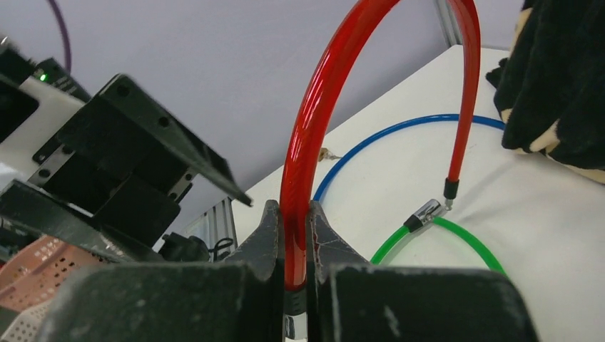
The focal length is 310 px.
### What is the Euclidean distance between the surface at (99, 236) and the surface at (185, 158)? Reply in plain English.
Looks like 69mm.

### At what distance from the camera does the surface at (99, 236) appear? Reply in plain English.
Roughly 187mm.

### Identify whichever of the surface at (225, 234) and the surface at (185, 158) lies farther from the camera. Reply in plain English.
The surface at (225, 234) sits farther back.

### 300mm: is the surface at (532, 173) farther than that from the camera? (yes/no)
yes

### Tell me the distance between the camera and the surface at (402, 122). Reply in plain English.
639mm.

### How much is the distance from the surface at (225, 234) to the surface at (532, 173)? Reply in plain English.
Estimated: 582mm.

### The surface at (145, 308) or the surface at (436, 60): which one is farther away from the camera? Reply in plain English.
The surface at (436, 60), I'd say.

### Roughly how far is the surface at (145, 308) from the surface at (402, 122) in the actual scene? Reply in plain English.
Roughly 659mm.

